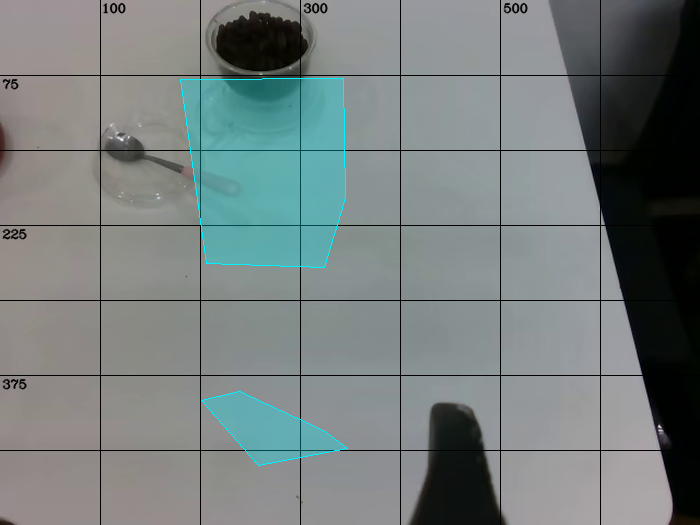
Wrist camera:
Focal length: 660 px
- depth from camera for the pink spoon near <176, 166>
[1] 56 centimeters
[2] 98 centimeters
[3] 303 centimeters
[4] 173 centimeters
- 1
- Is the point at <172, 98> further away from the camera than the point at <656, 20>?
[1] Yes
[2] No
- 2
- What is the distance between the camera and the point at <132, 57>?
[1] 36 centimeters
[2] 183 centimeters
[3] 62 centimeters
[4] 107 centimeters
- 3
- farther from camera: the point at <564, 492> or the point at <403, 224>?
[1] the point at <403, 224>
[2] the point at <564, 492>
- 1
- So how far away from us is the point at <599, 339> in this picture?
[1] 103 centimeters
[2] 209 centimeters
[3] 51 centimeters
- 3
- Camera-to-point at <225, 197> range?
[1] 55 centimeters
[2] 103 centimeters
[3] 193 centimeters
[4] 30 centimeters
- 1
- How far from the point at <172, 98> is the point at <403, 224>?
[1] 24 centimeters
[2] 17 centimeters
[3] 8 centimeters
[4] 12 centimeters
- 1
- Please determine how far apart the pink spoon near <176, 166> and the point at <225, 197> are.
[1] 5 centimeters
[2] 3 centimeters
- 1
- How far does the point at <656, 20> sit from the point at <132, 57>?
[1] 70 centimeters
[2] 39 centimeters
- 1
